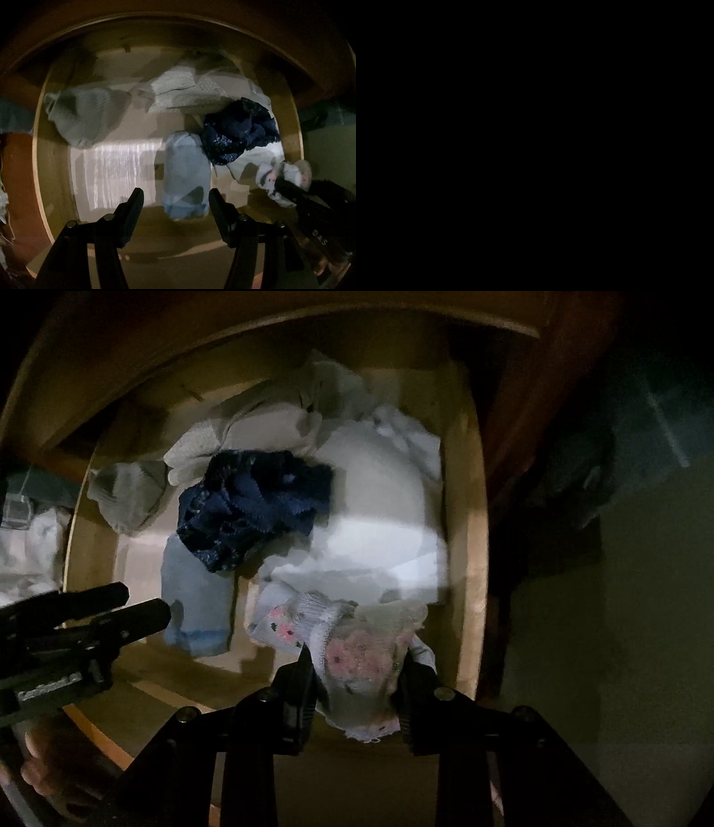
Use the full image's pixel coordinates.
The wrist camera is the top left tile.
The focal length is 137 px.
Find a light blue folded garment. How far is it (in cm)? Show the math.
Position in the image: (187, 178)
Endpoints: (163, 174), (211, 177)
Span in pixels = √((211 - 163)² + (177 - 174)²) = 48 px
True span ≈ 5.2 cm
Depth = focal length × true span / span in pixels = 137 × 5.2 / 48 = 14.8 cm
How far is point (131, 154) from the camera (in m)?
0.174
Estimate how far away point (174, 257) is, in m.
0.103
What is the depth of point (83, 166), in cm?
16.0
